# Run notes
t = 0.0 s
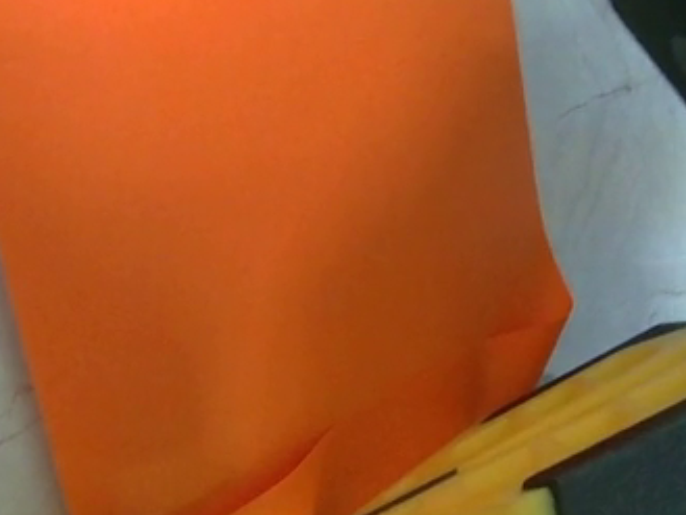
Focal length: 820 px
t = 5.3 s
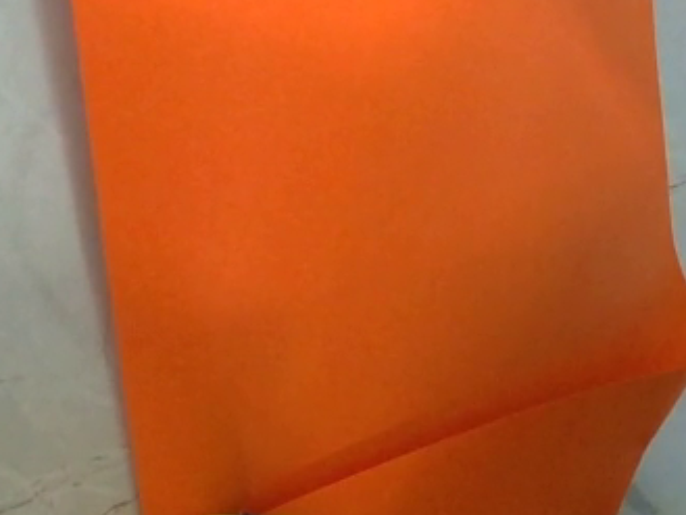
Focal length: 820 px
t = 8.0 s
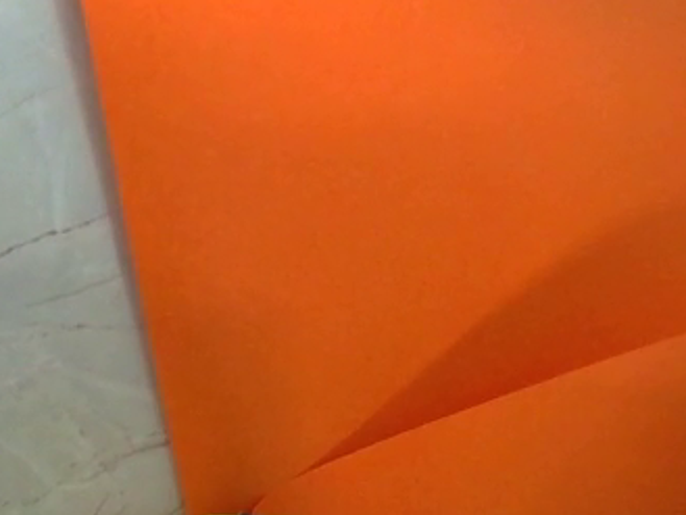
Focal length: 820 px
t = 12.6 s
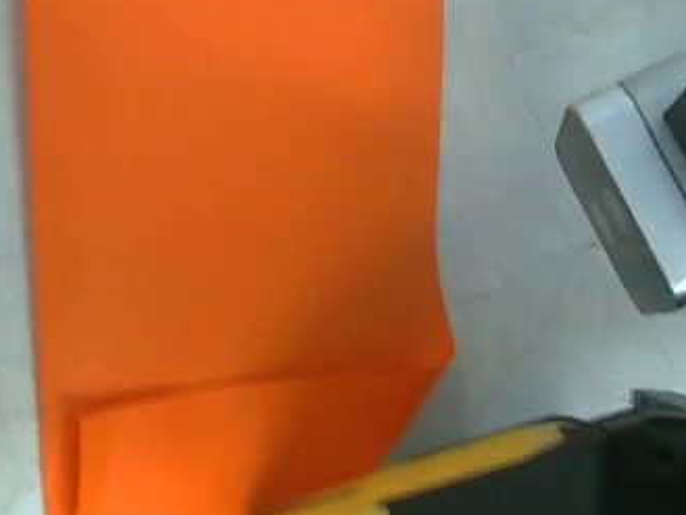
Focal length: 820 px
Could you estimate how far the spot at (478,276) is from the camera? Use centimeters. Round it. 21 cm
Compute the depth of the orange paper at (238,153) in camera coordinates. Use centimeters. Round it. 17 cm
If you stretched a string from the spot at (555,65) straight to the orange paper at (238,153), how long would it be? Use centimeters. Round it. 11 cm
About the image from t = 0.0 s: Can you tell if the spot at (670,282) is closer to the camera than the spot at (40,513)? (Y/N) N
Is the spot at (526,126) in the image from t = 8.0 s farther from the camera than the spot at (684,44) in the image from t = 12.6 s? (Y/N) N
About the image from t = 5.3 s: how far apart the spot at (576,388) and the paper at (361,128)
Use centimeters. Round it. 6 cm
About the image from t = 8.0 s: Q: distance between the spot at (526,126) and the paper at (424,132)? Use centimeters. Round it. 2 cm
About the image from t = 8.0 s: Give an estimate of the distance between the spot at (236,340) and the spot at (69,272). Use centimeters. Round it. 2 cm
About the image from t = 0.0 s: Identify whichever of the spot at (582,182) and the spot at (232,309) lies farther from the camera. the spot at (582,182)
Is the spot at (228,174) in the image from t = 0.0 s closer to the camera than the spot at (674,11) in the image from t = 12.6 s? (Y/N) Y
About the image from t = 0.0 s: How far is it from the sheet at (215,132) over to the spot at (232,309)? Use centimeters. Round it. 2 cm
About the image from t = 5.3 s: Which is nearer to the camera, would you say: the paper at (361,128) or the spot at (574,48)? the paper at (361,128)
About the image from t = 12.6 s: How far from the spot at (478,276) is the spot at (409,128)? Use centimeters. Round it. 4 cm
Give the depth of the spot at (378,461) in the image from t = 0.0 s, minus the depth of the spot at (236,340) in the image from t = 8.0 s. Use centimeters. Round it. 3 cm
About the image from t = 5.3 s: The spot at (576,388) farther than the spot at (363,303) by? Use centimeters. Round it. 3 cm
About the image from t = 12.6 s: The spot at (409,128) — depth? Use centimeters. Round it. 20 cm
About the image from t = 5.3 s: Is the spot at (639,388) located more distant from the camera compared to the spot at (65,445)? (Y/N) Y
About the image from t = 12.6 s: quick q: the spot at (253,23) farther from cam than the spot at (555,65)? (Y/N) N
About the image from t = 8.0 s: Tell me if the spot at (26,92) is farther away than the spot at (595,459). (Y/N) N
